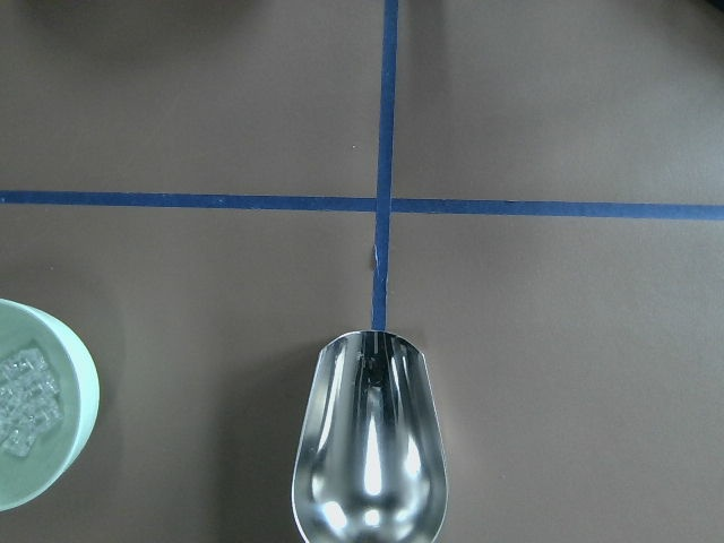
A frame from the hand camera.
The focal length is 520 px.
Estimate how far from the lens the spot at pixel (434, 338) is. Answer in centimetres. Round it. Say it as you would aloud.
thirty-seven centimetres
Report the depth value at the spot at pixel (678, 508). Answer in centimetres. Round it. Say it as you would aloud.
thirty-five centimetres
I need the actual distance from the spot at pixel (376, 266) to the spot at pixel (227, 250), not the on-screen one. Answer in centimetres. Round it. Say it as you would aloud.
eleven centimetres
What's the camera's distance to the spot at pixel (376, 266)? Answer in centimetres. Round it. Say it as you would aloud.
thirty-seven centimetres
